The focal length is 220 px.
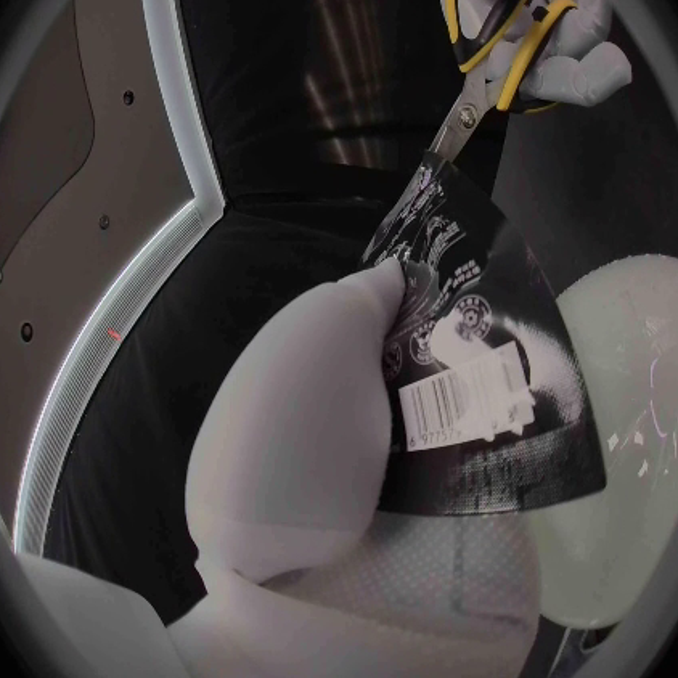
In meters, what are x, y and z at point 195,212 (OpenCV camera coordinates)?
(-0.872, -0.593, 1.059)

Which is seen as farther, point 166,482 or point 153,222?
point 153,222

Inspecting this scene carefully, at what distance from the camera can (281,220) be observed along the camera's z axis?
1.106 m

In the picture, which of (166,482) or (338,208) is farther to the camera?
(338,208)

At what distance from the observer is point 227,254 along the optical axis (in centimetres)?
104.0

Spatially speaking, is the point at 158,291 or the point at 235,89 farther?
the point at 158,291

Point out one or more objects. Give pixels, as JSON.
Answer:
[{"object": "packet", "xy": [471, 396]}, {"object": "scissors", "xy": [482, 89]}, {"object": "balloon", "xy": [646, 357]}]

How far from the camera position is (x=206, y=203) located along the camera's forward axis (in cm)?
108.7

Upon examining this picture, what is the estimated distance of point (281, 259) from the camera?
96.2 cm

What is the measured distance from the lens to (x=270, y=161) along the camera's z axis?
3.181 ft

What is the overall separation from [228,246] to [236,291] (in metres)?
0.331

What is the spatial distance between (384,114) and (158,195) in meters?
1.180

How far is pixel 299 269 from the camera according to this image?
91.9 centimetres

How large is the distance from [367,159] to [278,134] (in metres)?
0.451

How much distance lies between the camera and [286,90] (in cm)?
70.1

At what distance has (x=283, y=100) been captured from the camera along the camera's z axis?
736 mm

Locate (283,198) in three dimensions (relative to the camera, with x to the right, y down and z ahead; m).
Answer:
(-0.322, -0.643, 1.124)

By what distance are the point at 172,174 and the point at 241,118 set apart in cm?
45.4
